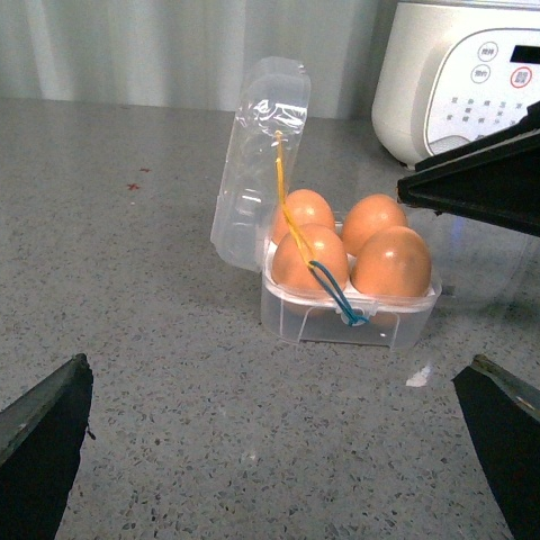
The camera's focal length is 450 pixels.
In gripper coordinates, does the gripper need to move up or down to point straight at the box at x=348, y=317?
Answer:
Down.
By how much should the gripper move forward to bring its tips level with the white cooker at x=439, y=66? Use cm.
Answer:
39.5 cm.
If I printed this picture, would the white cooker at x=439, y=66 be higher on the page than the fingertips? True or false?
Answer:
True.
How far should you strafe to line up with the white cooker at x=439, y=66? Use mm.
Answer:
Right: 190 mm.
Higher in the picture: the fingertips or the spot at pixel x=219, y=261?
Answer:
The spot at pixel x=219, y=261.
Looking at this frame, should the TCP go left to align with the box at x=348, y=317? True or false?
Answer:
False.
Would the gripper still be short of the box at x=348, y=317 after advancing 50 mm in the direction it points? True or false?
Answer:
True.
